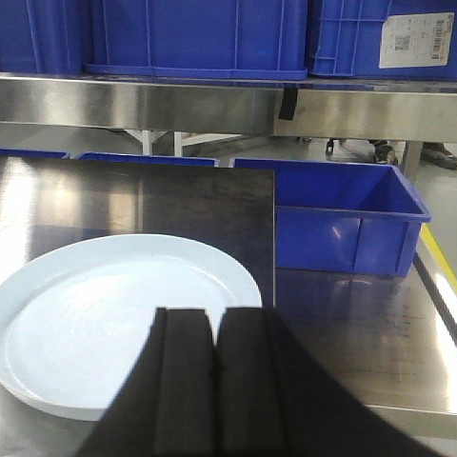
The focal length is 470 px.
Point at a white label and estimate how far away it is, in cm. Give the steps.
Position in the image: (414, 40)
Edges: (381, 41), (451, 39)
Span in pixels = sqrt((451 - 381)^2 + (41 - 39)^2) = 70 px
Real span ≈ 9.6 cm
Distance = focal length * real span / span in pixels = 470 * 9.6 / 70 = 64.5 cm
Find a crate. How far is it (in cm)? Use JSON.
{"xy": [346, 49], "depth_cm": 69.8}
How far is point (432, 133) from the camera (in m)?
0.556
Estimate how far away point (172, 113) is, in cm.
58.2
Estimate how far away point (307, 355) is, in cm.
9.6
